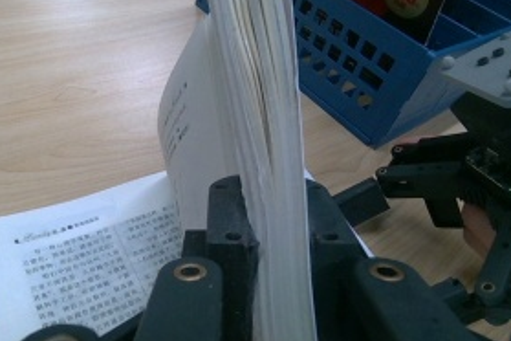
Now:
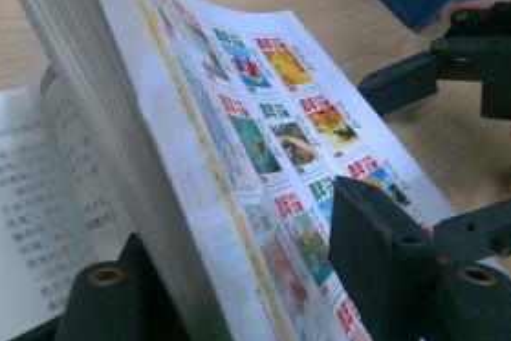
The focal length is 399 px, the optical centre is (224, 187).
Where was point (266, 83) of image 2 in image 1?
hidden
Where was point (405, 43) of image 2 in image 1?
[363, 159]
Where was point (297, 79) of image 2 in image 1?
hidden
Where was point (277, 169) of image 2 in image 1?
hidden
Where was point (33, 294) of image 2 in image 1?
out of view
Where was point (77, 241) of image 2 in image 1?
hidden
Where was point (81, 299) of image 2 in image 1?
on the gripper
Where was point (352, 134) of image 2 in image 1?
hidden
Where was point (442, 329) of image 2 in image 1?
on the gripper
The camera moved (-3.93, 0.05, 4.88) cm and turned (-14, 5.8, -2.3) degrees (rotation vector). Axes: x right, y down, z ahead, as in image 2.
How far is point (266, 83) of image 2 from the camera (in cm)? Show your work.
Same point in image 1: hidden, so can't triangulate
Depth by eye: about 18.8 cm
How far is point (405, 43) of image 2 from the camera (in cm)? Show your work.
Same point in image 1: (363, 159)
Lens distortion: small
Corrected for the turn = (363, 159) rotated by (14, -5.8, 2.3) degrees = (327, 65)
Disparity in x = 327 - 405 = -78 px
Pixels from centre = 327 - 224 = 103 px
Depth = (focal length * move right - pixels from centre * move ahead) / disparity = (399 * (-3.93) - 103 * 4.88) / (-78) = (-1568.07 - 502.64) / (-78) = -2070.71 / (-78) = 26.5 cm
